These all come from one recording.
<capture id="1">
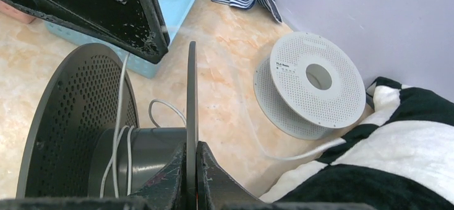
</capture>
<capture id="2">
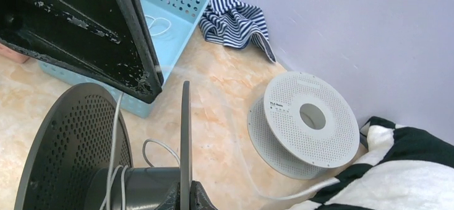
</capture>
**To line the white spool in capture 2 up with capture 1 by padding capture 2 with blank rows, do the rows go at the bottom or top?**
bottom

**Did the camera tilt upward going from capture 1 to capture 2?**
yes

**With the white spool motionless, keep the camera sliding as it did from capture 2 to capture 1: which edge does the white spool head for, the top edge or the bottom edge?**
the top edge

